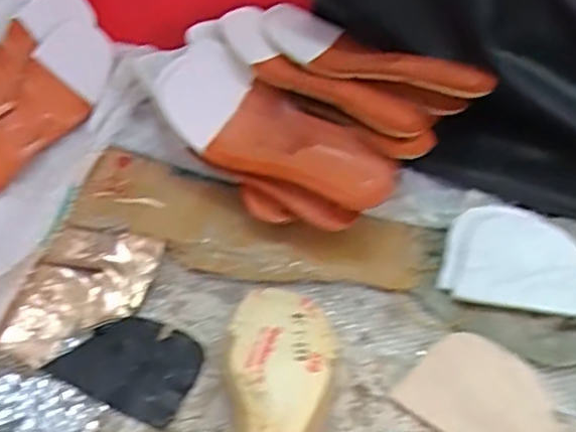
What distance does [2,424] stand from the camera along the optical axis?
0.47 metres

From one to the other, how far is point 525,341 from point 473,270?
0.07 metres

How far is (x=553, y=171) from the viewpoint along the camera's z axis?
59.8cm

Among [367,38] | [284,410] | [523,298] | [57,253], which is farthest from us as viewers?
[367,38]

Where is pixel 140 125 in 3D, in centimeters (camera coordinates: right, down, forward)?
(-15.7, -9.6, 68.1)

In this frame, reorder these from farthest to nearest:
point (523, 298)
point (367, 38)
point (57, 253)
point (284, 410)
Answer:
1. point (367, 38)
2. point (57, 253)
3. point (523, 298)
4. point (284, 410)

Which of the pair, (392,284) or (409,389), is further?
(392,284)

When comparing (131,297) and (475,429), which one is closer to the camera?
(475,429)

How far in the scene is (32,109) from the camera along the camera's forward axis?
26.33 inches

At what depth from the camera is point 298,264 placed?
56.2 cm

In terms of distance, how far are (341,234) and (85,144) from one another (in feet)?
0.96

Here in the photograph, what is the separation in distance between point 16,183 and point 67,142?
2.73 inches

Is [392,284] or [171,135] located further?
[171,135]

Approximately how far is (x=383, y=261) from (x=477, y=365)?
121 millimetres

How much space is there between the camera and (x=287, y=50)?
65.8 cm

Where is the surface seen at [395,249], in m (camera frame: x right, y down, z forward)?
(0.095, 0.029, 0.573)

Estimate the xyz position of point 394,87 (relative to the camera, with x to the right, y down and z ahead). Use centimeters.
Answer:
(9.9, -12.0, 60.6)

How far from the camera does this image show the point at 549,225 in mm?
551

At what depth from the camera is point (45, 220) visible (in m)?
0.60

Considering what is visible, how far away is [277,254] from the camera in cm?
56.8

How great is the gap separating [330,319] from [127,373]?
0.547 ft

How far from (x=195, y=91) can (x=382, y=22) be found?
20.5cm

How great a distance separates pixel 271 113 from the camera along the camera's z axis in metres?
0.61
